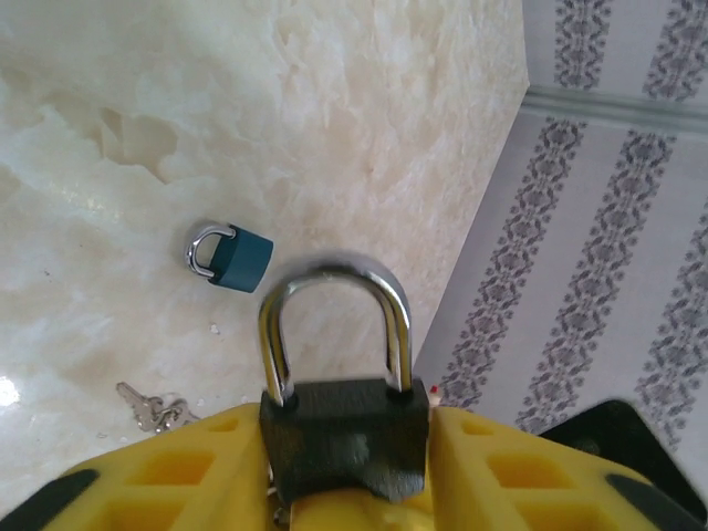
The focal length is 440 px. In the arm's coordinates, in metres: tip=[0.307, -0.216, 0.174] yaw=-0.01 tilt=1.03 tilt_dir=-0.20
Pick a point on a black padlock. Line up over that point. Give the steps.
Black padlock: pixel (344, 437)
Where the gripper would land: (350, 427)
Offset right in the picture ≈ -0.008 m
Offset up in the picture ≈ 0.011 m, after correcting for the viewing angle (in raw pixels, the point is below the landing spot)
Picture right, in the arm's axes = (cos(yaw), sin(yaw)) = (cos(-0.01), sin(-0.01)) = (1.000, -0.010)
Picture up, in the arm's axes = (-sin(yaw), cos(yaw)) = (0.010, 1.000)
Move = offset right × picture right + offset up × picture up = -0.008 × (1.000, -0.010) + 0.011 × (0.010, 1.000) = (-0.008, 0.011) m
Target = tip + move = (0.307, -0.216) + (-0.008, 0.011) = (0.299, -0.205) m
Distance to move = √((-0.008)² + 0.011²) = 0.014 m
Lined up to begin with (within 0.02 m)? 0.014 < 0.02, so yes
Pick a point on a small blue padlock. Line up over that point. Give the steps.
Small blue padlock: pixel (233, 258)
Where the gripper would land: (350, 427)
Offset right in the picture ≈ 0.097 m, after correcting for the viewing angle (in raw pixels, the point is left of the landing spot)
Offset up in the picture ≈ -0.061 m, after correcting for the viewing angle (in raw pixels, the point is above the landing spot)
Picture right, in the arm's axes = (cos(yaw), sin(yaw)) = (cos(-0.01), sin(-0.01)) = (1.000, -0.010)
Picture up, in the arm's axes = (-sin(yaw), cos(yaw)) = (0.010, 1.000)
Move = offset right × picture right + offset up × picture up = 0.097 × (1.000, -0.010) + (-0.061) × (0.010, 1.000) = (0.096, -0.062) m
Target = tip + move = (0.307, -0.216) + (0.096, -0.062) = (0.403, -0.278) m
Distance to move = √(0.096² + (-0.062)²) = 0.114 m
Lined up to begin with (within 0.02 m)? 0.114 ≥ 0.02, so no
